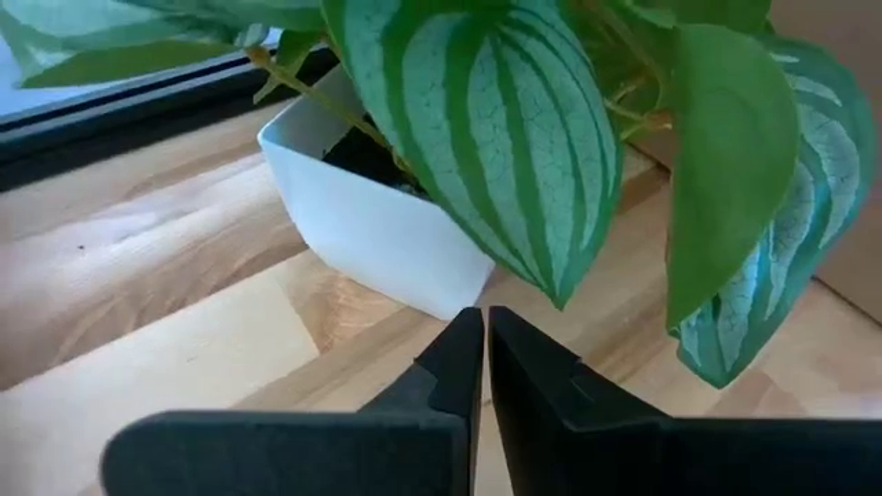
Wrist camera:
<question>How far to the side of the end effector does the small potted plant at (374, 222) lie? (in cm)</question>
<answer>Looks like 3.3 centimetres left.</answer>
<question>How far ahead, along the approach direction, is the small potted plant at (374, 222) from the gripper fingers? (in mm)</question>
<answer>Estimated 41 millimetres.</answer>
